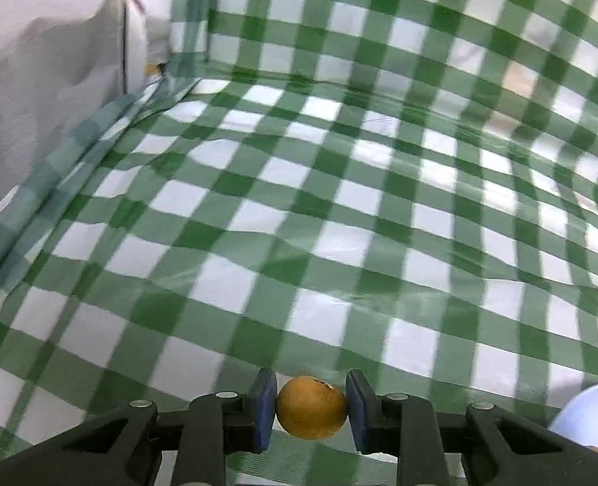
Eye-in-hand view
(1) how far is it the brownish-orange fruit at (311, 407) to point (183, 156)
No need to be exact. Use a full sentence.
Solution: Measured in 3D, the distance from the brownish-orange fruit at (311, 407) to point (183, 156) is 9 inches.
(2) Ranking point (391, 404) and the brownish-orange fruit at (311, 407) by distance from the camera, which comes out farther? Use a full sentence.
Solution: Comparing how far point (391, 404) and the brownish-orange fruit at (311, 407) are from the camera, the farther is the brownish-orange fruit at (311, 407).
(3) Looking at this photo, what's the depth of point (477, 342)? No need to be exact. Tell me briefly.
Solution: The z-distance from the camera to point (477, 342) is 9 inches.
